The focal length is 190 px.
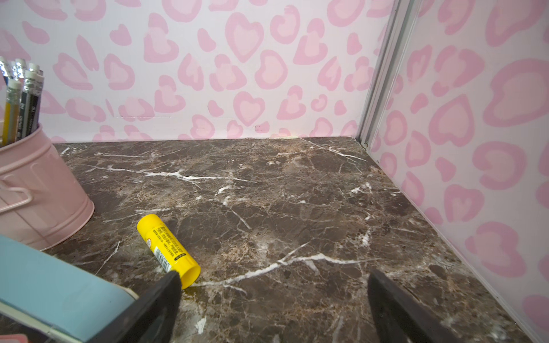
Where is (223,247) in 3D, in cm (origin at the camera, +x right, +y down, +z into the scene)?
(-6.0, 8.6, 23.5)

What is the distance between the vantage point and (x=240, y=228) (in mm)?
257

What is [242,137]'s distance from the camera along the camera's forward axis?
1.611 feet

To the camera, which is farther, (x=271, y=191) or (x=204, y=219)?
(x=271, y=191)

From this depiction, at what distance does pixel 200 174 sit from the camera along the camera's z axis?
0.342 m

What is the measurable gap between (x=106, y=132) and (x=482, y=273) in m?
0.746

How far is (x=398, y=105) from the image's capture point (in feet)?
1.357

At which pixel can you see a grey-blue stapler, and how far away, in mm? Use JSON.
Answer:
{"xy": [59, 285], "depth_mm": 145}

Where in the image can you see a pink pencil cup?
(39, 190)

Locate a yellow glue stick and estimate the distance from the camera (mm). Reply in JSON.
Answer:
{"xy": [168, 248], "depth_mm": 204}

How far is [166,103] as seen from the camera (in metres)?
0.433

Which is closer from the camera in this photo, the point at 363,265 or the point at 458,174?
the point at 363,265

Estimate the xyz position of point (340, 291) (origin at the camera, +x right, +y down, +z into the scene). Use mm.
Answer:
(71, 116, 199)

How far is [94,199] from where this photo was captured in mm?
289

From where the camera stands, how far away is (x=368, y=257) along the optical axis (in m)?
0.230

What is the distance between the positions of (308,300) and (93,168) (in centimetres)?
41.5

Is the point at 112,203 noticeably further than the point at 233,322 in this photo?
Yes

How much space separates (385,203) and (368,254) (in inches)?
4.11

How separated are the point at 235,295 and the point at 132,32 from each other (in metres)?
0.458

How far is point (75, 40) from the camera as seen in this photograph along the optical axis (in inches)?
14.16
